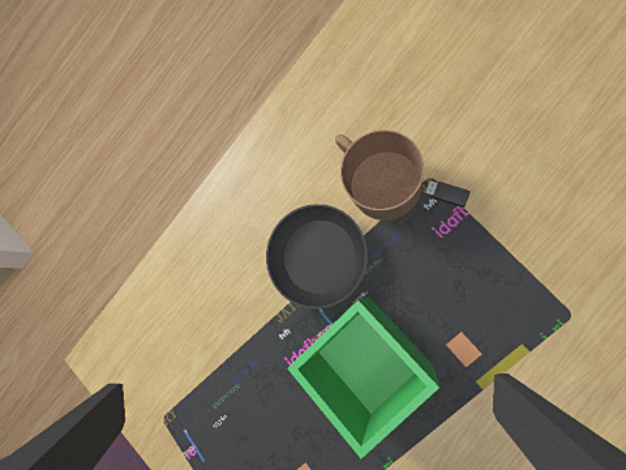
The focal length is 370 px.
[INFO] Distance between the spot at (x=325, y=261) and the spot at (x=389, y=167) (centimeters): 13.1
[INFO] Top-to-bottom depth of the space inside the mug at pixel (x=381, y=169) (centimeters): 6.0
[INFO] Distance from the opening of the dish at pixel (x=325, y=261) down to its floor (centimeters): 1.9
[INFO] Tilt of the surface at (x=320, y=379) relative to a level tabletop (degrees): 90
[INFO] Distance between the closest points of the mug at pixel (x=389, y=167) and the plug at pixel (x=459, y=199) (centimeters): 0.5
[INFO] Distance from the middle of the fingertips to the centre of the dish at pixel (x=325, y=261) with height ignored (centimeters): 9.7
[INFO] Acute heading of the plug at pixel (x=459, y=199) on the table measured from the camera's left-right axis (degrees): 22
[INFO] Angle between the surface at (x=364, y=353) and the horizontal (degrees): 0
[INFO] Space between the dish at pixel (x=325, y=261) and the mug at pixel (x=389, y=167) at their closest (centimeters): 1.3
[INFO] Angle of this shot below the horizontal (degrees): 74
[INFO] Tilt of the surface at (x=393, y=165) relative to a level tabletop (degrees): 0
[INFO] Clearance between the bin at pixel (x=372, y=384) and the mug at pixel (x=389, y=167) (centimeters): 8.8
